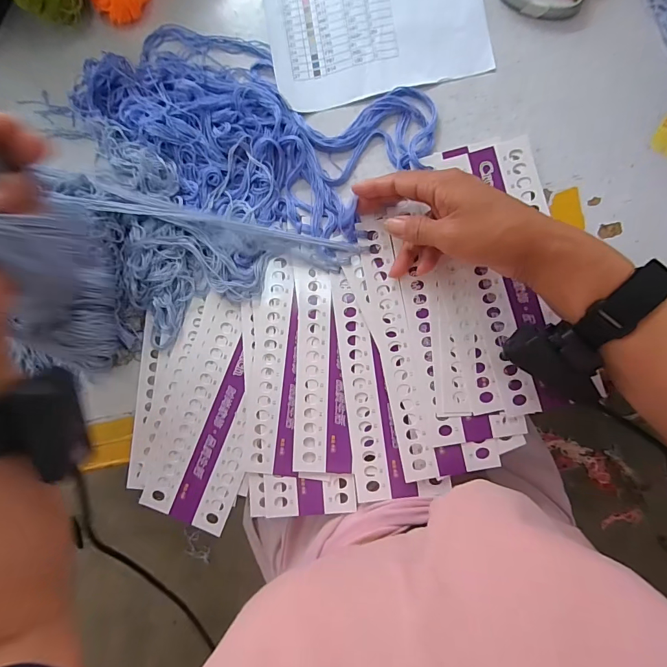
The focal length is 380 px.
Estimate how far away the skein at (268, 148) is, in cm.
36.9
